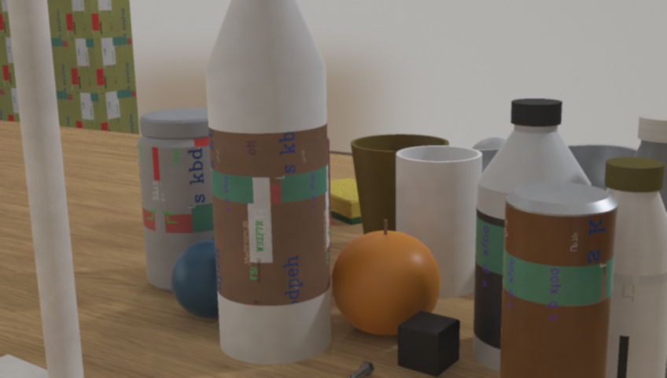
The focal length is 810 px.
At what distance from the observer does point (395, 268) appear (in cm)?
53.0

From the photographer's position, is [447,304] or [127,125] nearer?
[447,304]

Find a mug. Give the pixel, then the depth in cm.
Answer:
[441,209], 61.2 cm

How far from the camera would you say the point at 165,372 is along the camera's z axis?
0.51 m

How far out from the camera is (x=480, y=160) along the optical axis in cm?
62.2

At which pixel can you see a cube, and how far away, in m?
[429,342], 0.498 m

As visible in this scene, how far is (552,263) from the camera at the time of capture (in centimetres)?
38.1

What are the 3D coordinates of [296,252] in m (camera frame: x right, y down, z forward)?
(-0.023, 0.040, 0.508)

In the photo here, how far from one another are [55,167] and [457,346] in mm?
266

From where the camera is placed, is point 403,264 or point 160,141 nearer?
point 403,264

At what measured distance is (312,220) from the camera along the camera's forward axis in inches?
20.15

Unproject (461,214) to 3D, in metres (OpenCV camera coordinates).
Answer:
(0.097, 0.019, 0.616)

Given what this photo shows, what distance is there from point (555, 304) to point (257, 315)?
0.20 meters

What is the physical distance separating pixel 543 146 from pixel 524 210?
109 mm

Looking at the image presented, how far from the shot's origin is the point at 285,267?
508mm

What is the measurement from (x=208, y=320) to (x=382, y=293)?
0.14 metres

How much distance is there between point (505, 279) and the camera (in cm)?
40.6

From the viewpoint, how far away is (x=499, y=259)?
49.0 cm

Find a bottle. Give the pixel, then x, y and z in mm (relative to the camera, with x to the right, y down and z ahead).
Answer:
(638,270), at (161, 43, 430)

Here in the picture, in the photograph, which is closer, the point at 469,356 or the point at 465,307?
the point at 469,356
